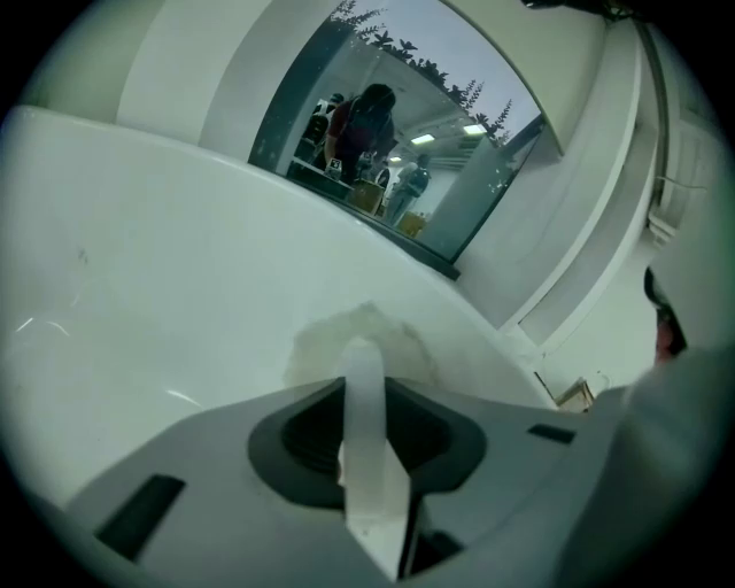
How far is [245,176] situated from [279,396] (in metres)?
0.203

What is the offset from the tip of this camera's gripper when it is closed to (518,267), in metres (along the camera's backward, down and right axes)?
(-0.360, -0.147, 0.509)

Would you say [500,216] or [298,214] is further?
[500,216]

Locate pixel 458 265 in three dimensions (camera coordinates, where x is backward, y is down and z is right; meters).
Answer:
(-0.706, -0.128, 0.413)

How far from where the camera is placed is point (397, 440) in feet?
0.285

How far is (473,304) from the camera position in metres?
0.595

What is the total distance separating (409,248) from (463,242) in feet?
1.034

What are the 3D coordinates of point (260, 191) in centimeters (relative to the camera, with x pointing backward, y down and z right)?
(-14.8, -10.8, -10.9)

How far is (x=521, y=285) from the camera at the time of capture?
1.474ft

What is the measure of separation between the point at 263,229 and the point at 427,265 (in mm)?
591

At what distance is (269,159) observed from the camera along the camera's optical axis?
459 millimetres

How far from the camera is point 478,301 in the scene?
583 mm

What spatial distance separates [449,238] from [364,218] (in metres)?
0.479

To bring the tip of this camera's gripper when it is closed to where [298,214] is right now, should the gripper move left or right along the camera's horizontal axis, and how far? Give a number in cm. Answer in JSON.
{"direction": "left", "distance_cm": 7.8}

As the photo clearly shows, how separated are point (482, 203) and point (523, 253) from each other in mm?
315

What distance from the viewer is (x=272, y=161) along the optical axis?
469mm

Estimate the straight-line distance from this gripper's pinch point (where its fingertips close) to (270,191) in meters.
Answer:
0.197

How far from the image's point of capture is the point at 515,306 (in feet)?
1.502

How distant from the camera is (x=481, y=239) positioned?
62.4 centimetres

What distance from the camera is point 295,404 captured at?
0.227 ft

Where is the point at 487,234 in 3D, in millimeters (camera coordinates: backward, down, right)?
(-603, -246, 500)

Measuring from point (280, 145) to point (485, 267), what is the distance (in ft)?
2.827

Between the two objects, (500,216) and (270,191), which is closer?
(270,191)
